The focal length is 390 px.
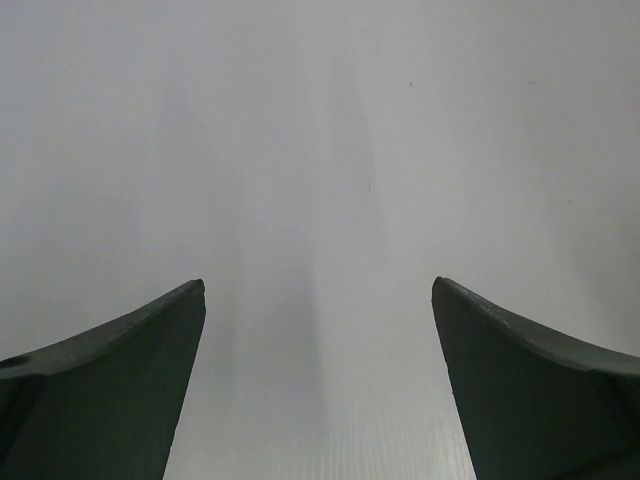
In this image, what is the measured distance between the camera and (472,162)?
292 mm

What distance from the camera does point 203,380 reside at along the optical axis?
219 millimetres

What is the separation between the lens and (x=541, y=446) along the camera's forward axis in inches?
3.06

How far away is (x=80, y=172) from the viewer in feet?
0.863

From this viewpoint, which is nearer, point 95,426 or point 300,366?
point 95,426

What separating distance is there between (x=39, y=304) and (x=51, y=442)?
0.655 feet

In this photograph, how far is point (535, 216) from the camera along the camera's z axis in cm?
27.8

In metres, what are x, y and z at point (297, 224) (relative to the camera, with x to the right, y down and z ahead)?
(-0.017, -0.012, 0.261)

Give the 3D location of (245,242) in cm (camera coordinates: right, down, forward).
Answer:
(-5.0, 0.0, 25.3)

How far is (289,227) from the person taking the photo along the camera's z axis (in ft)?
0.852

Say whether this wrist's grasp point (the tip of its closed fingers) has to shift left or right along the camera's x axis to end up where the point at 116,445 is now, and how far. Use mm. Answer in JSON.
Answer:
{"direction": "left", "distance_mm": 45}

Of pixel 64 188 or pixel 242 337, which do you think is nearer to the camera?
pixel 242 337

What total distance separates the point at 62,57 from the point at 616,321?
44.1 cm

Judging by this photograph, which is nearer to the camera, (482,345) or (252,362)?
(482,345)

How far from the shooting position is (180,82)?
0.299m

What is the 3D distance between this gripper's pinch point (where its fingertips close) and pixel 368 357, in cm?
10.0

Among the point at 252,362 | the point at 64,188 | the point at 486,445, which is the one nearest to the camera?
the point at 486,445

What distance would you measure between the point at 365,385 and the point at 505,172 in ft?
0.613

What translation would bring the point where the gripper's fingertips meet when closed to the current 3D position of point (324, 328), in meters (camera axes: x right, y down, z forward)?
(0.002, 0.034, 0.086)

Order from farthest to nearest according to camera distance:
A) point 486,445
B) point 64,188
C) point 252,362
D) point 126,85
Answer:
point 126,85
point 64,188
point 252,362
point 486,445

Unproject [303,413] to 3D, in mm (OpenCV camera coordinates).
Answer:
(-11, 95, 217)

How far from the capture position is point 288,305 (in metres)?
0.240

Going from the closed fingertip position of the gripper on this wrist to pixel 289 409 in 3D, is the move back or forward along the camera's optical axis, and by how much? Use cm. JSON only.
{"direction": "forward", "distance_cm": 6.8}

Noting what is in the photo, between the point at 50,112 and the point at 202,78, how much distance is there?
0.111 m

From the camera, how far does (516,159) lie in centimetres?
29.6

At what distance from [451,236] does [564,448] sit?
204 millimetres

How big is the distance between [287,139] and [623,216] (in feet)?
0.830
